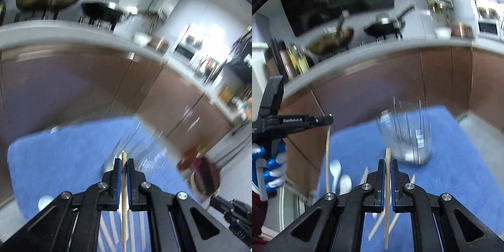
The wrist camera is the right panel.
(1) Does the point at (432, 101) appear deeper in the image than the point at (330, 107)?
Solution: yes
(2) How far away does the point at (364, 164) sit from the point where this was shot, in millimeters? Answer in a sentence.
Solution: The camera is 396 mm from the point at (364, 164).
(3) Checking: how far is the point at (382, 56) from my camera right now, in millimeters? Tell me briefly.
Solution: Depth: 500 mm.
